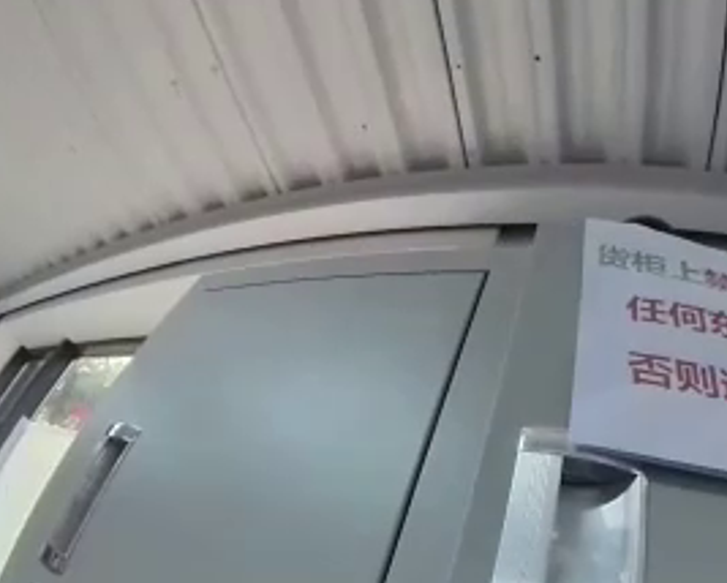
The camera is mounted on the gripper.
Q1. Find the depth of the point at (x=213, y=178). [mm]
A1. Maybe 1770 mm.

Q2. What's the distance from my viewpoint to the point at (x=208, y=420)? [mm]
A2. Somewhere near 248 mm.

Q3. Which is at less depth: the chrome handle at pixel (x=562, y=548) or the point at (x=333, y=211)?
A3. It's the chrome handle at pixel (x=562, y=548).

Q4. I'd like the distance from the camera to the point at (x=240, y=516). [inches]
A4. Around 7.1 in.

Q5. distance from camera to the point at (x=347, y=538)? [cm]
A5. Roughly 15.0 cm from the viewpoint.

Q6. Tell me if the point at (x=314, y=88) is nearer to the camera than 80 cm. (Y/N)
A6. N

